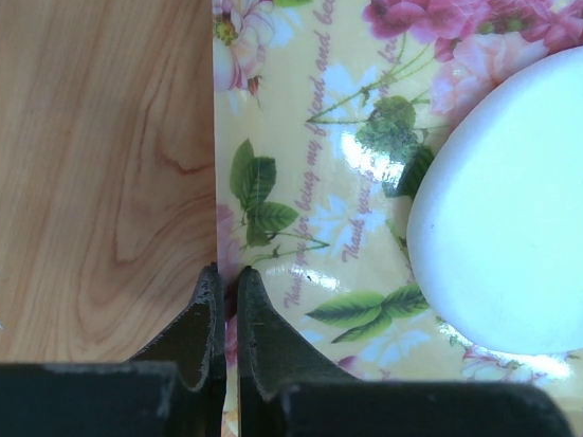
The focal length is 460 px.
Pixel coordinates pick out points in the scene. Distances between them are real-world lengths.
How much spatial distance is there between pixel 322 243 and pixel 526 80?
2.76 inches

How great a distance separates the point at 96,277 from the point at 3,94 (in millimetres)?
65

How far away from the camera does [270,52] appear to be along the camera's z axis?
0.12m

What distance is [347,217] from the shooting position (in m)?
0.14

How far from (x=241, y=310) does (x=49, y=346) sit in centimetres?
10.4

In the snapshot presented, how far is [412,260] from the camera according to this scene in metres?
0.15

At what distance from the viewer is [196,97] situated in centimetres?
12.6

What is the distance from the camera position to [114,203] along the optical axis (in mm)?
139

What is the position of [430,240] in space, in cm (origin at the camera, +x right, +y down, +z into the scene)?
(4.0, 0.7, 13.9)

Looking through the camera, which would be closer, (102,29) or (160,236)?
(102,29)

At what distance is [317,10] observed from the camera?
11.5 centimetres

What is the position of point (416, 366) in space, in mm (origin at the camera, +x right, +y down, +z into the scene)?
(45, 54, 173)

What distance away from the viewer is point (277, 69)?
121 millimetres

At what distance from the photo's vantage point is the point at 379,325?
0.536ft

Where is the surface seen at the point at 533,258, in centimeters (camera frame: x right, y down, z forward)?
(7.2, 1.2, 14.5)

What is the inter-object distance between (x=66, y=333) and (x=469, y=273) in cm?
14.1

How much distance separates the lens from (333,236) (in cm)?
14.6

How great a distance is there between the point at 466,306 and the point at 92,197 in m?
0.12

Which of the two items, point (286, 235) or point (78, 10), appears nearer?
point (78, 10)

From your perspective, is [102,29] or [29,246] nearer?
[102,29]
